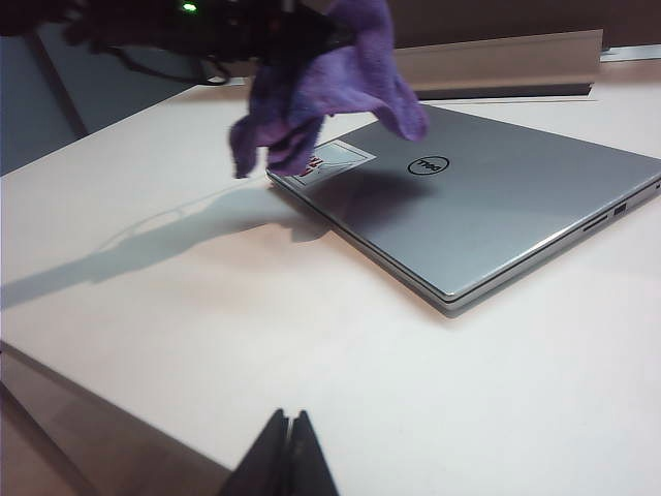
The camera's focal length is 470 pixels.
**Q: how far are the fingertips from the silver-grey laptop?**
12.0 inches.

